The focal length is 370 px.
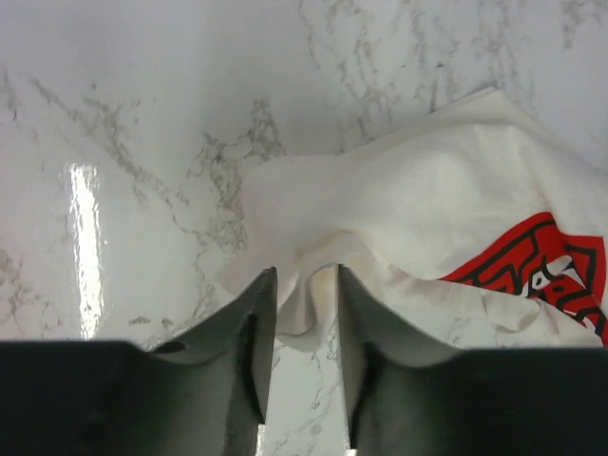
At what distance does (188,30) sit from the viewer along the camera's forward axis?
24.7 cm

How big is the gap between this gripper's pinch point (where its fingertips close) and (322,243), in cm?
13.1

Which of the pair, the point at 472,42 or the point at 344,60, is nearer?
the point at 344,60

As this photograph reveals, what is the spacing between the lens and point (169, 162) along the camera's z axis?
264mm

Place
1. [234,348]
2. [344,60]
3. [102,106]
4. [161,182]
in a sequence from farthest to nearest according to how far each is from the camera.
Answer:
1. [344,60]
2. [161,182]
3. [102,106]
4. [234,348]

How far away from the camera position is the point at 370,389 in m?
0.062

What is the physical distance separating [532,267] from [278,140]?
27.8 centimetres

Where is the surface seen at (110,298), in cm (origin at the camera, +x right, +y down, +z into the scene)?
(-14.7, 5.1, 27.3)

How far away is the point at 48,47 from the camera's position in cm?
22.3

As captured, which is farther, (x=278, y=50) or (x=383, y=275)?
(x=383, y=275)

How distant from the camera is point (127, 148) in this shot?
0.827 ft

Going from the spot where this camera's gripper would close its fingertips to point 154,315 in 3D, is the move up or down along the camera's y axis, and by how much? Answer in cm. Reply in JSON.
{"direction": "down", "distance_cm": 4.9}

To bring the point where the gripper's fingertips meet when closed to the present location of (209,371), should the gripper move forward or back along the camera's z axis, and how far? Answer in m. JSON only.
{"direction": "back", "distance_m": 0.102}

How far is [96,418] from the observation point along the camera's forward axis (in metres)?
0.030

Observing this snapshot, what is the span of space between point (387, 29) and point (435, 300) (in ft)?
0.834

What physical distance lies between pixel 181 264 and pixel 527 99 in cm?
35.9

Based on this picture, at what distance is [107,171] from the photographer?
0.252 metres

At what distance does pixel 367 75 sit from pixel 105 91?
0.628 feet

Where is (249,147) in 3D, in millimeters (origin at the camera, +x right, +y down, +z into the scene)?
(-45, -62, 281)

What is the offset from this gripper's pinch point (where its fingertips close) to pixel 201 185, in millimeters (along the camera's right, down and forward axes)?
(-78, -51, 127)

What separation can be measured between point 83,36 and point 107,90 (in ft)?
0.107

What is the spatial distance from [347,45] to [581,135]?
297 millimetres

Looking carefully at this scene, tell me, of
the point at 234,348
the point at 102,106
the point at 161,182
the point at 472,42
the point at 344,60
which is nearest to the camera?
the point at 234,348

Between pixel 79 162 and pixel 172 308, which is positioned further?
pixel 172 308

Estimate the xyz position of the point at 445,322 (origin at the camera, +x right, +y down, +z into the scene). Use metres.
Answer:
(0.147, 0.101, 0.403)

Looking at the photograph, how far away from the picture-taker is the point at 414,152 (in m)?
0.300

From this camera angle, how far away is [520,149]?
329mm
